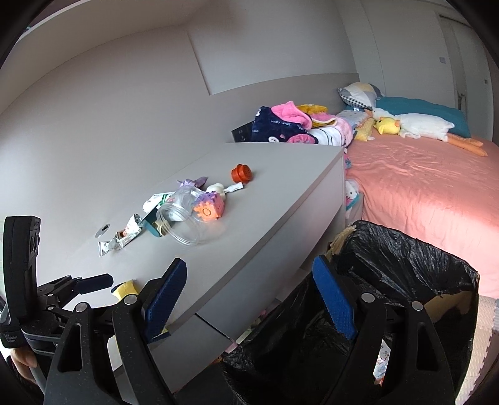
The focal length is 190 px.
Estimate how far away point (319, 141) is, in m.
0.766
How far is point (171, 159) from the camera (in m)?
0.630
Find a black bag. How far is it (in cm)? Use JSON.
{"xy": [293, 357], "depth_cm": 33.0}
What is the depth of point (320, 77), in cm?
119.7
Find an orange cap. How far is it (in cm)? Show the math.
Position in the image: (241, 173)
Edges: (231, 172), (252, 174)
Apparent size = sqrt((252 - 231)^2 + (174 - 172)^2) = 21 px
True size: about 4.6 cm
Depth = focal length * true size / apparent size = 190 * 4.6 / 21 = 41.6 cm
